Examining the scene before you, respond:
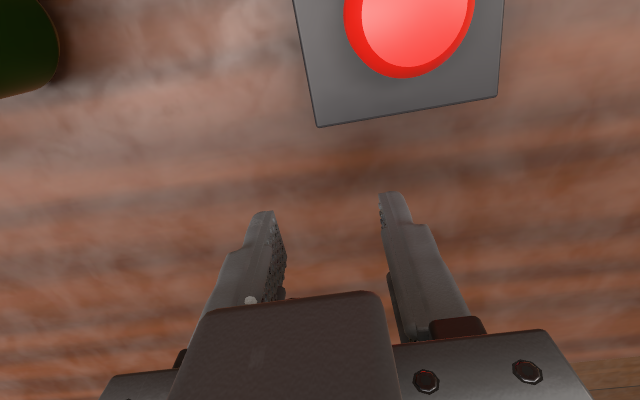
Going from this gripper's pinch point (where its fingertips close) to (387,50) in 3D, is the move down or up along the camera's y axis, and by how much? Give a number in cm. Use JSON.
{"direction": "up", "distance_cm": 7.6}

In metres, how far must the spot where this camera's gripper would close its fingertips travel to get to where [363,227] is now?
0.11

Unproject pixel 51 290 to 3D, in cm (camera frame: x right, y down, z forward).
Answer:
(-24.4, 8.2, 30.1)

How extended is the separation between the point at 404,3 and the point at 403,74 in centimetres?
2.9

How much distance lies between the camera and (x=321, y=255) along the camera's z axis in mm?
278

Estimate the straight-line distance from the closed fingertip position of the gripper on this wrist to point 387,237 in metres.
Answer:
0.04

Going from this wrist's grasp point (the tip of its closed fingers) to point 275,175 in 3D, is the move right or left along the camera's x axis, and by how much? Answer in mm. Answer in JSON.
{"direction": "left", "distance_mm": 37}

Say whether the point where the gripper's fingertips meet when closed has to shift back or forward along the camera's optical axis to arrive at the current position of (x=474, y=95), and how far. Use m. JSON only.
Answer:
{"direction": "forward", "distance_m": 0.020}

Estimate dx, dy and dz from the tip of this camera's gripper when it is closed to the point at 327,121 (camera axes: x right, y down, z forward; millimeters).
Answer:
(-1, -57, 28)

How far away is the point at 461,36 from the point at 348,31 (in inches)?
1.90

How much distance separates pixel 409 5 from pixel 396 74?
28 millimetres

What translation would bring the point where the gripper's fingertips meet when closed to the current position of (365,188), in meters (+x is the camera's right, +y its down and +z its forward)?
(0.029, -0.021, 0.090)

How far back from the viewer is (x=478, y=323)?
7.9cm

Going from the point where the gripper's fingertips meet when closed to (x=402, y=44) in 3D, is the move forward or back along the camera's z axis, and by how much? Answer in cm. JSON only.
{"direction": "back", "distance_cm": 2.0}

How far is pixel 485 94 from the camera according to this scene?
0.18 metres

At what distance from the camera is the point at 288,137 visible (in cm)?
22.9

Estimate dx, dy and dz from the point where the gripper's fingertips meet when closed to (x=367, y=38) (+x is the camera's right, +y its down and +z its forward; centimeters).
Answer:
(1.5, -8.0, -1.9)

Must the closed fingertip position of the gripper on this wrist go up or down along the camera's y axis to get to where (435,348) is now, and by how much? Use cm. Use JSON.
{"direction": "down", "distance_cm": 1.7}

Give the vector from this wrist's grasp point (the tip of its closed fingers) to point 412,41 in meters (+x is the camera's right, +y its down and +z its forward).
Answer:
(0.033, -0.078, -0.021)

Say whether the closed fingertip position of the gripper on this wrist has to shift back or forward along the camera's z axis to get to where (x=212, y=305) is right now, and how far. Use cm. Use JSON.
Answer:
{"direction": "back", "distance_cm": 5.4}
